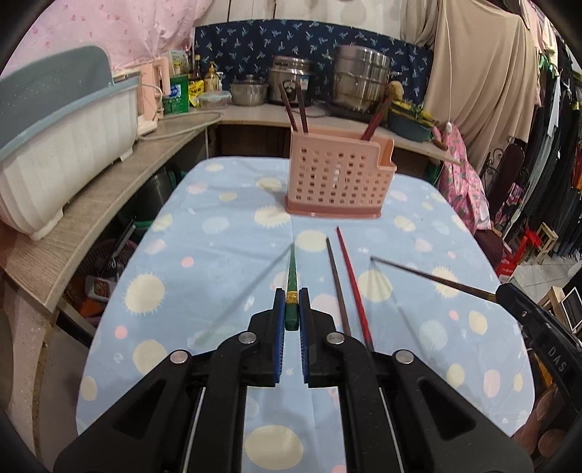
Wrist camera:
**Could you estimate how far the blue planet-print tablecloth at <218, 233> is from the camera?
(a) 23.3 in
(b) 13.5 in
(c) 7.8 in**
b

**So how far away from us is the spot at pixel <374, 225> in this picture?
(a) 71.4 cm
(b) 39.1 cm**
b

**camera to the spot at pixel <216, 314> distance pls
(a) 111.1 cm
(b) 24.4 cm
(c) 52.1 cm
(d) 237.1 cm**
b

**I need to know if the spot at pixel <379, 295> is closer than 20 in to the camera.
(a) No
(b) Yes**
b

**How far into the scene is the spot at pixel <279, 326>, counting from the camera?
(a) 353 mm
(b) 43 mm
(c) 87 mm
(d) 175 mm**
c

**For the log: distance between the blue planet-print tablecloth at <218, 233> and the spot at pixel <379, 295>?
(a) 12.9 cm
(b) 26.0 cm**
b

